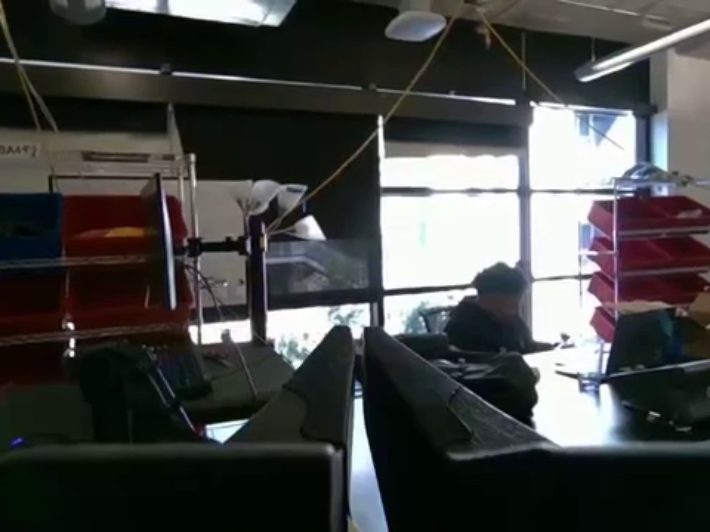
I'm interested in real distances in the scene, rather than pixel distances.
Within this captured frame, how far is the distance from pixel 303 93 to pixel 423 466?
3.767 m

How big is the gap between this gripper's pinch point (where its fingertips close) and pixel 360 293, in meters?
3.624

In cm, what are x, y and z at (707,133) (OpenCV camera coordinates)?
(315.6, -119.1, 454.9)

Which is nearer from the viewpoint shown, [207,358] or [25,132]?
[207,358]

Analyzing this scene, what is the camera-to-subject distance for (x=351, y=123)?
3.706 metres

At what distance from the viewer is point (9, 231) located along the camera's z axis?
2040 millimetres

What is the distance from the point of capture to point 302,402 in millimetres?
68

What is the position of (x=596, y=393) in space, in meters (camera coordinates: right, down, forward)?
(0.712, 0.379, 1.476)

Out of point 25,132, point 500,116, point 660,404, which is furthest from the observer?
point 500,116

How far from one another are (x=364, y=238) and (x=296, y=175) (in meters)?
0.710

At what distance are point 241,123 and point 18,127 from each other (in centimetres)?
147.3

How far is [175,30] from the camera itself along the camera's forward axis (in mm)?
3296

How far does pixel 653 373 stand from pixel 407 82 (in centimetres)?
313.3

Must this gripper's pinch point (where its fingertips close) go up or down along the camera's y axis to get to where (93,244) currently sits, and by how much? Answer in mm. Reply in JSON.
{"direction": "up", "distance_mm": 122}

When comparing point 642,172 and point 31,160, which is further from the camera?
point 642,172

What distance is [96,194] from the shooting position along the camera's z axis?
2.514m

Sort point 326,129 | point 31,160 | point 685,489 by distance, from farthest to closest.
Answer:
point 326,129
point 31,160
point 685,489

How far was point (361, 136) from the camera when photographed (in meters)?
3.731

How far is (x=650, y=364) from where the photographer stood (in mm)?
1579

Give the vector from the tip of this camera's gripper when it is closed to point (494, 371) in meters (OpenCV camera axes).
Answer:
(0.359, 0.257, 1.172)

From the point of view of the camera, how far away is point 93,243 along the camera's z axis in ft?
7.263

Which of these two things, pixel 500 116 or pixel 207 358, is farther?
pixel 500 116

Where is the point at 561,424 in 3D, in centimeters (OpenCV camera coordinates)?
(51.6, 40.1, 124.8)

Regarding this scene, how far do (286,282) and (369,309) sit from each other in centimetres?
69.9

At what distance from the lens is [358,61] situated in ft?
12.247

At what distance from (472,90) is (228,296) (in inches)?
103.09

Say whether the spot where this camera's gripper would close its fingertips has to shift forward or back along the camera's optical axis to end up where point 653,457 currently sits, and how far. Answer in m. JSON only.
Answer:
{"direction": "back", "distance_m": 0.072}
